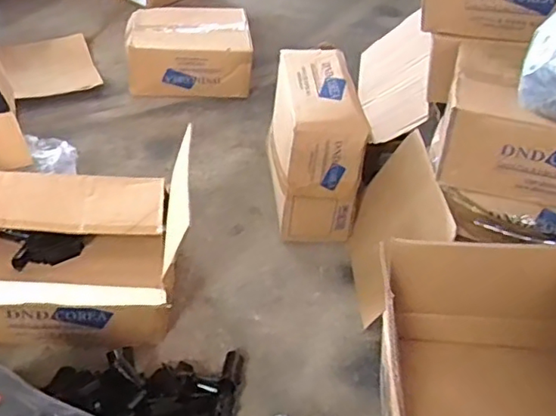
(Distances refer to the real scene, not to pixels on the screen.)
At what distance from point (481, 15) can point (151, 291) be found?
79.5 cm

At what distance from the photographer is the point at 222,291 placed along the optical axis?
1088 mm

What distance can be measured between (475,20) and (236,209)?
24.28 inches

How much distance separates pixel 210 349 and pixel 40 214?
0.368m

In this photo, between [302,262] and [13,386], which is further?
[302,262]

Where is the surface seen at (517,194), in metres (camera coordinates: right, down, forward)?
(0.368, -0.022, 0.904)

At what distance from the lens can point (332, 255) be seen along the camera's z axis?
1.186 m

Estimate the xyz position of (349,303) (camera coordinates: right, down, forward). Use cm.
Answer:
(13.1, 17.5, 109.2)

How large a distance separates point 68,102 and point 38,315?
30.27 inches

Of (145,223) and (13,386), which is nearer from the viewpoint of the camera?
(13,386)

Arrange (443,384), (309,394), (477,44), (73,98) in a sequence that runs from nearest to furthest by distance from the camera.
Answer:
(443,384)
(309,394)
(477,44)
(73,98)

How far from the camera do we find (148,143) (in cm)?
144.8

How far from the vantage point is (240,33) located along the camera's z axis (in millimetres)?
1616

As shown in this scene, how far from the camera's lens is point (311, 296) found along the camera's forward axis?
1088mm

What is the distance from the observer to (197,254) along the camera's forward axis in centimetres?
115.4

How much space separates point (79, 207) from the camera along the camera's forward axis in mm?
1031

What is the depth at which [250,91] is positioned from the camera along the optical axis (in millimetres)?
1661

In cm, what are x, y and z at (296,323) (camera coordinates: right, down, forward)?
(3.1, 20.2, 103.9)

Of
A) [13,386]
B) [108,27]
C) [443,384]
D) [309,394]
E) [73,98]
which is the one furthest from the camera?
[108,27]

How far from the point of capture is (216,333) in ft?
3.295

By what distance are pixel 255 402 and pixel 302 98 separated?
1.811ft

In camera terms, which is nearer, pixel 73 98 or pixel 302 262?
pixel 302 262

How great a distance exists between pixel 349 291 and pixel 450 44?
20.27 inches
